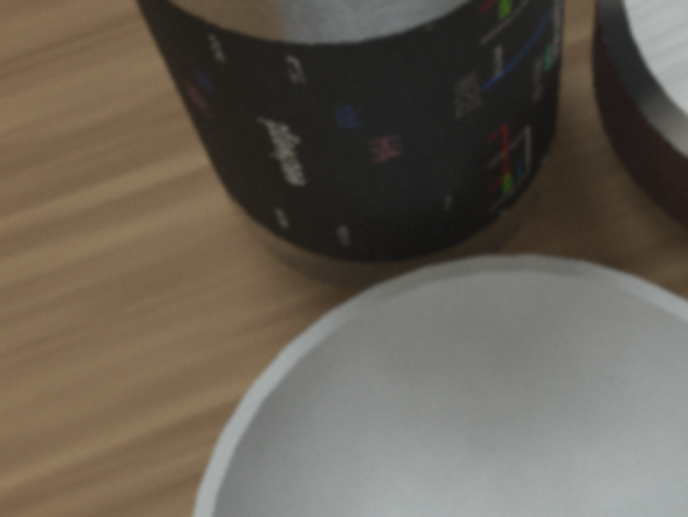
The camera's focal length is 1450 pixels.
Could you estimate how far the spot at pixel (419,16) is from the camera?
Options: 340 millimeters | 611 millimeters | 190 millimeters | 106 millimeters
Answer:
190 millimeters
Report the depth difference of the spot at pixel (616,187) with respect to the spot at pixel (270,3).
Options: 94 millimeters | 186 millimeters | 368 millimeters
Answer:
94 millimeters
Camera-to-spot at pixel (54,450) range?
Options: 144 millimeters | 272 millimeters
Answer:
272 millimeters
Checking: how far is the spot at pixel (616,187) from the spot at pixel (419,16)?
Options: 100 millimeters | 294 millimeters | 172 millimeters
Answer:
100 millimeters
